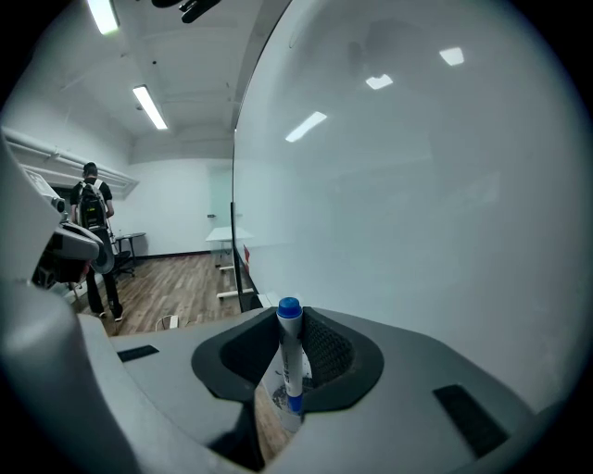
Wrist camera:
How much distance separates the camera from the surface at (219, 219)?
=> Roughly 317.5 centimeters
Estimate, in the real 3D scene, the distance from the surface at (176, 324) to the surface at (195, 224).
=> Roughly 253.6 centimeters
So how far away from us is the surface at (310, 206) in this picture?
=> Roughly 12.6 centimeters
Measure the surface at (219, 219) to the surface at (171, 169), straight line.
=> Roughly 170.6 centimeters
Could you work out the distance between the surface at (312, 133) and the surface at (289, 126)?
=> Roughly 6.2 centimeters
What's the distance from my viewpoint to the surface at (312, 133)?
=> Roughly 11.2 centimeters
